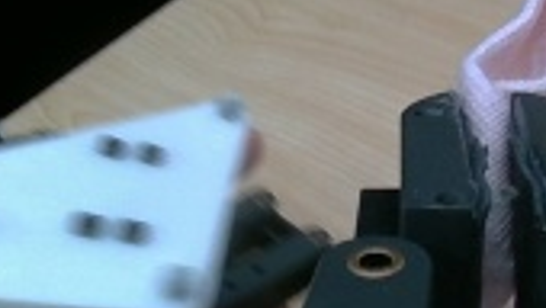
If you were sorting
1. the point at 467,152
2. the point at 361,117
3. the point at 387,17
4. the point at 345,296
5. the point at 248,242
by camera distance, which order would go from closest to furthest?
the point at 345,296 → the point at 467,152 → the point at 248,242 → the point at 361,117 → the point at 387,17

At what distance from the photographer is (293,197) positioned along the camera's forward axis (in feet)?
1.100

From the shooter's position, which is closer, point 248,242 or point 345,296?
point 345,296

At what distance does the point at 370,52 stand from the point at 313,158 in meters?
0.079

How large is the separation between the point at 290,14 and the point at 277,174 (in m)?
0.142

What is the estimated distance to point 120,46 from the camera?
507mm

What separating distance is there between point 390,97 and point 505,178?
0.266 metres

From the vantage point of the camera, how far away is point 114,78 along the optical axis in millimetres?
478

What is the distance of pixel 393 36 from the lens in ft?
1.280

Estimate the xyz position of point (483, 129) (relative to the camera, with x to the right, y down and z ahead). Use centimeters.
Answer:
(3.1, -0.3, 9.9)

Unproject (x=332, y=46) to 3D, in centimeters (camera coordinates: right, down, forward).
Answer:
(3.5, -6.3, 40.7)

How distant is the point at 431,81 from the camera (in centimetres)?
35.1

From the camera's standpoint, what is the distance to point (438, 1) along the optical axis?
398 mm

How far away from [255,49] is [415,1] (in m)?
0.103

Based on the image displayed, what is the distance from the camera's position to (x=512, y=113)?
3.97 inches

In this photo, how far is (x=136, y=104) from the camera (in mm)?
448

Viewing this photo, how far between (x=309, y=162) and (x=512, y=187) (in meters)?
0.257

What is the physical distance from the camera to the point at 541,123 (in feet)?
0.301

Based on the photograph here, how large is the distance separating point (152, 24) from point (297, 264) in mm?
341

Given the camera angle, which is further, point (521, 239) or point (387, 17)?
point (387, 17)

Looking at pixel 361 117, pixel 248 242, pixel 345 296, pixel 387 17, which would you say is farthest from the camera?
pixel 387 17

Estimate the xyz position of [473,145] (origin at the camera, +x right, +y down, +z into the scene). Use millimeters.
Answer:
(27, -1, 92)
